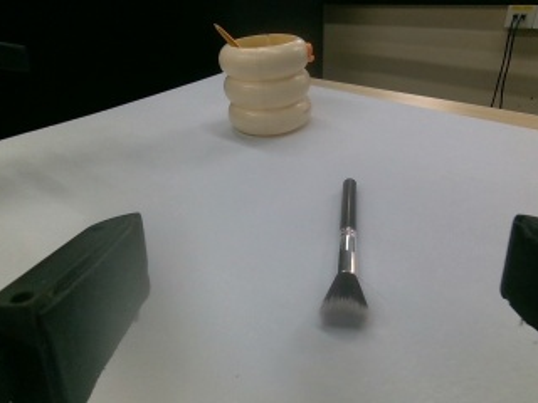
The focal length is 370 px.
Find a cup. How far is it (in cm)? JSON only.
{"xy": [268, 81], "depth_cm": 39.2}
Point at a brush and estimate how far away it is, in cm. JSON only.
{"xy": [343, 309], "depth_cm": 19.5}
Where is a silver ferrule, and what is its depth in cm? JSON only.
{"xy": [347, 257], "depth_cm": 23.4}
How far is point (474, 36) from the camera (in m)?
1.32
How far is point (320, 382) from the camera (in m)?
0.18
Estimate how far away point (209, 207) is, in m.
0.31
